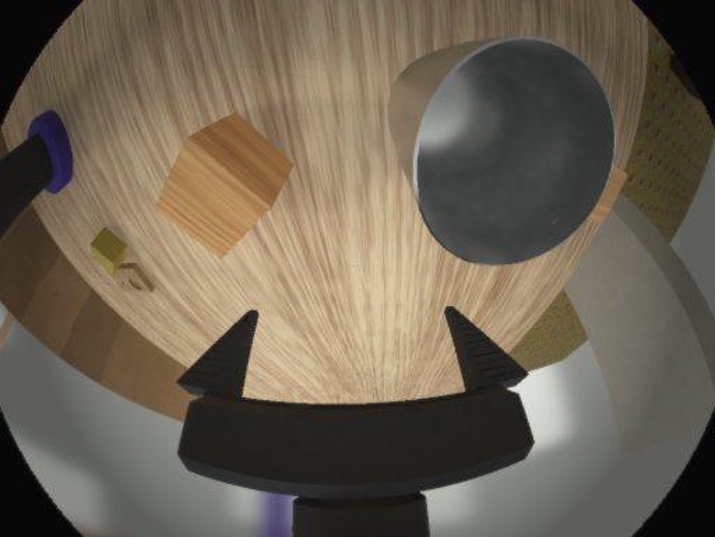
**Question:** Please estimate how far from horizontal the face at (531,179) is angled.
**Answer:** 88 degrees

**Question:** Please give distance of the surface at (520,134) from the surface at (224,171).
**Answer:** 6.3 inches

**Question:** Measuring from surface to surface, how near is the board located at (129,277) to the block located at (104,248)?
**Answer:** 0.4 inches

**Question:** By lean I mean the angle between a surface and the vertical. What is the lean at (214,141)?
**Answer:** 0 degrees

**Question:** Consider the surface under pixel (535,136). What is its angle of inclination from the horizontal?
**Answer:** 87 degrees

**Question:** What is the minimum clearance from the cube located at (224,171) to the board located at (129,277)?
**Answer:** 6.7 inches

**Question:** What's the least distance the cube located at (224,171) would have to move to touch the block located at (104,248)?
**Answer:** 6.0 inches

